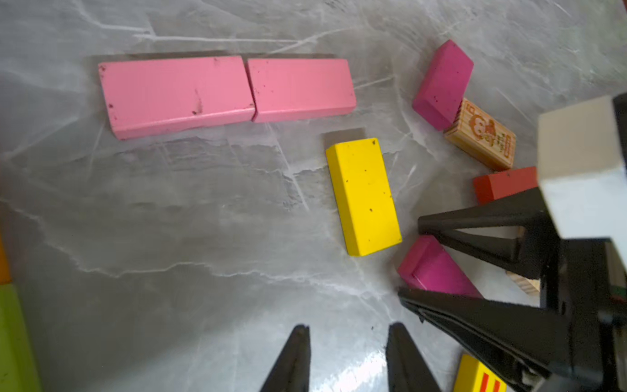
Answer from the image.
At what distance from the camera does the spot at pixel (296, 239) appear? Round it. 7 inches
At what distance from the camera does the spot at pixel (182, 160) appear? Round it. 6 inches
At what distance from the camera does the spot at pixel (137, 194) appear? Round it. 6 inches
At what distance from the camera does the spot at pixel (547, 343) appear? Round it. 5 inches
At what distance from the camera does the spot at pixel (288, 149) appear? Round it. 7 inches
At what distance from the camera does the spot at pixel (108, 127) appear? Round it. 6 inches
